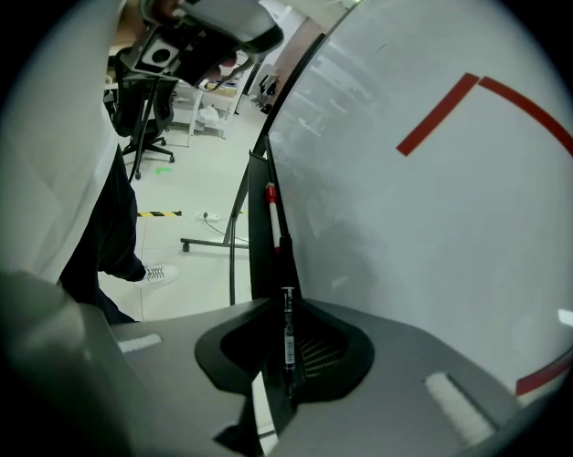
What is the Euclidean distance between the red cap located at <271, 193> and the thin black whiteboard marker located at <288, 329>? In millimeters, please. Answer in JSON. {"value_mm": 169}
Which of the ledge located at <260, 251> and the red cap located at <271, 193> is at the front, depth-wise? Answer in JSON. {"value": "ledge"}
what depth is the spot at pixel <362, 129> at
In millimeters, please. Answer in JSON. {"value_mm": 89}
